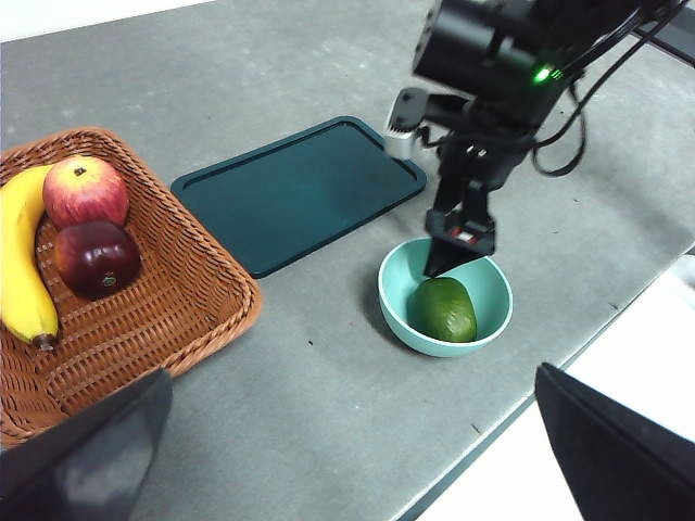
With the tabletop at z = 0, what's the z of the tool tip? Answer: I'd estimate 27.9 cm.
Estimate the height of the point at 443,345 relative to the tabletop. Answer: It's 4.1 cm up.
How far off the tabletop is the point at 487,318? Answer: Its height is 3.0 cm.
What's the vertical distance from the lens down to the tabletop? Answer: The camera is at 39.2 cm.
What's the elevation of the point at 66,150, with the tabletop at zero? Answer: It's 5.1 cm up.
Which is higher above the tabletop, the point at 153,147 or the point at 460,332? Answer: The point at 460,332 is higher.
